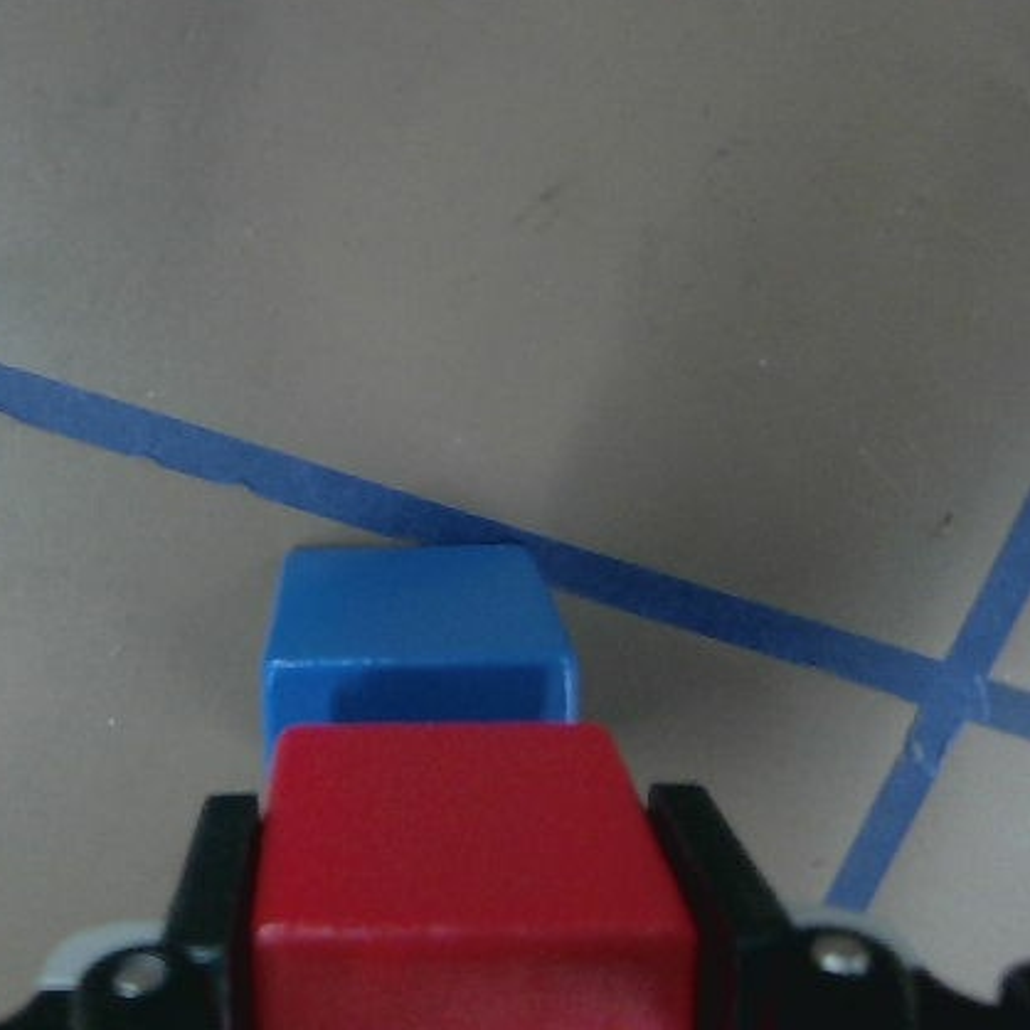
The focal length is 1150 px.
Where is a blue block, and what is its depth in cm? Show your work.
Pixel: (410, 632)
Edge pixels: (259, 668), (558, 609)
Apparent size = √((558 - 259)² + (668 - 609)²) = 305 px
Real size ≈ 5.1 cm
Depth = focal length · real size / apparent size = 1150 · 5.1 / 305 = 19.2 cm
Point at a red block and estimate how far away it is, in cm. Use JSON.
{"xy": [462, 883], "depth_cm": 13.5}
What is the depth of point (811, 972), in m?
0.108
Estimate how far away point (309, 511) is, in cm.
22.0
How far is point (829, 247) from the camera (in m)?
0.209
